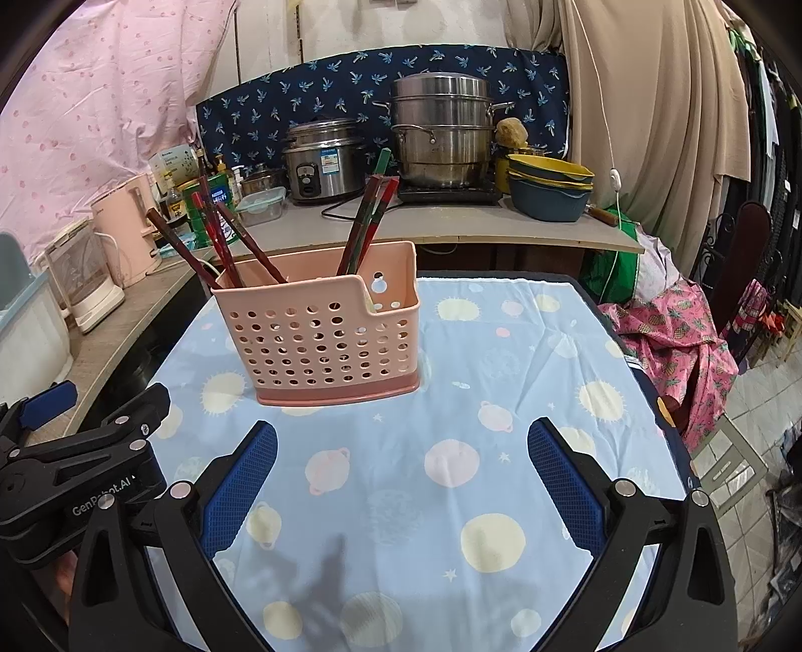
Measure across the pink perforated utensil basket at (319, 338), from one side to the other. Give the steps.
Actual size: about 15.9 cm
Edges: (311, 250), (328, 404)
Size in the image = sqrt((328 - 311)^2 + (404 - 250)^2) = 155 px
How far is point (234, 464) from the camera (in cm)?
7.9
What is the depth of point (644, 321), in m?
0.697
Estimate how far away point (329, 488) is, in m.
0.245
